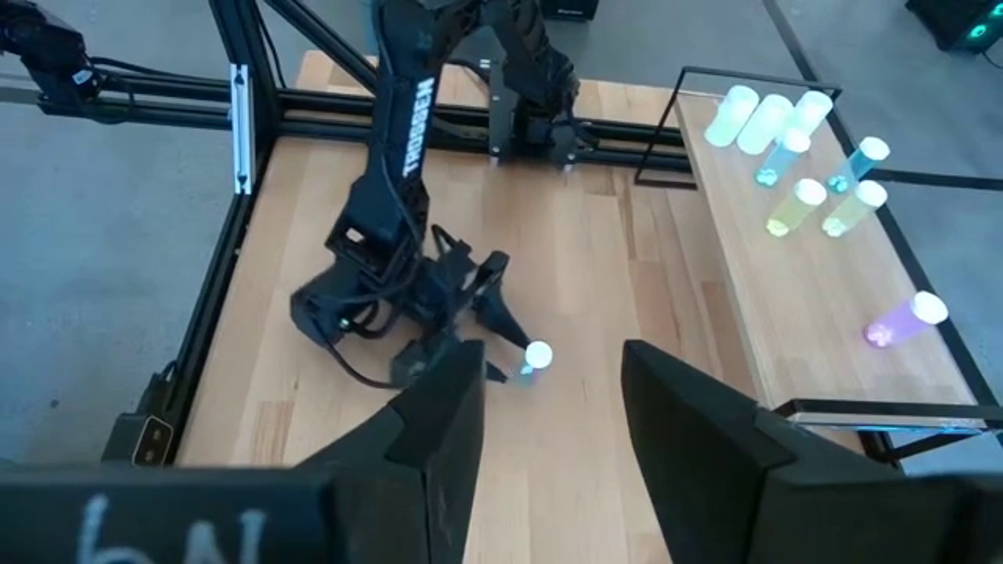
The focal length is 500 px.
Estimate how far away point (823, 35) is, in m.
2.763
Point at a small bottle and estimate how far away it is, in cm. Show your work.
Location: (806, 198)
Edges: (770, 232), (819, 183)
Apparent size = sqrt((819 - 770)^2 + (232 - 183)^2) = 69 px
Real size ≈ 6.5 cm
Depth = focal length * real size / apparent size = 500 * 6.5 / 69 = 47.1 cm
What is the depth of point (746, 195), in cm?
53.7
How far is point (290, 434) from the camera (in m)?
0.488
